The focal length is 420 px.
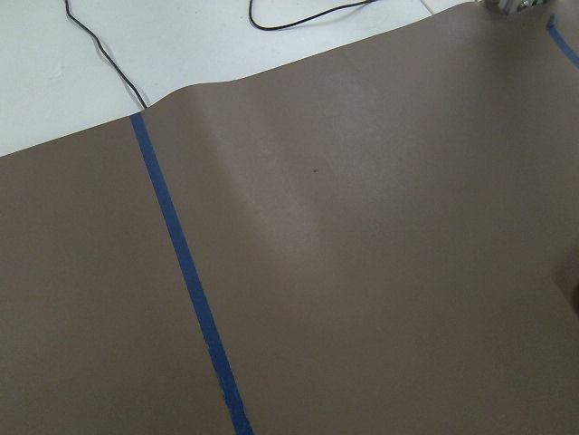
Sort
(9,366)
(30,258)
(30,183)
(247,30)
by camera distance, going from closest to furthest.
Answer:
(9,366), (30,258), (30,183), (247,30)

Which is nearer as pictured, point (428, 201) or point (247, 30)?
point (428, 201)

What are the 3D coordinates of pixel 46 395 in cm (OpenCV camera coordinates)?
(-15.6, 11.2, 26.8)

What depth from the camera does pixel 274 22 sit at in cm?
56.7

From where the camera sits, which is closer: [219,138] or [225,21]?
[219,138]

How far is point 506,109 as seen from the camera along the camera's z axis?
36.7 centimetres

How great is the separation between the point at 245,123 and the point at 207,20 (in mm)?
289

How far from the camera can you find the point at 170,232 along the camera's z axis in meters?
0.317

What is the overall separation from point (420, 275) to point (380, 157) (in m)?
0.104

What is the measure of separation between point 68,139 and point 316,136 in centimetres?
20.9

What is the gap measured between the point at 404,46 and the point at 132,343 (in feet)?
1.142

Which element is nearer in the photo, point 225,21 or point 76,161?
point 76,161

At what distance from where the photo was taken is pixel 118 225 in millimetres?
320

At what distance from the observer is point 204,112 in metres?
0.366

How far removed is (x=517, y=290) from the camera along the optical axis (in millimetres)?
297

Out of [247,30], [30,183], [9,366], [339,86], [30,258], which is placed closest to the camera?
[9,366]

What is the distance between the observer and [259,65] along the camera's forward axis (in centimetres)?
53.3

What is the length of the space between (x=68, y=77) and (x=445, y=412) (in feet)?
1.788

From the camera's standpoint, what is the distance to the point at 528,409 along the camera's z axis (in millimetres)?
263

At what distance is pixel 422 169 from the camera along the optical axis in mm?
341

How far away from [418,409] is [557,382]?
0.094m

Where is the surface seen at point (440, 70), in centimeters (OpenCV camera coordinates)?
(13.8, -13.8, 38.7)

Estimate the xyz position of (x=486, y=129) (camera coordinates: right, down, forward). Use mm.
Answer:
(167, -77, 358)
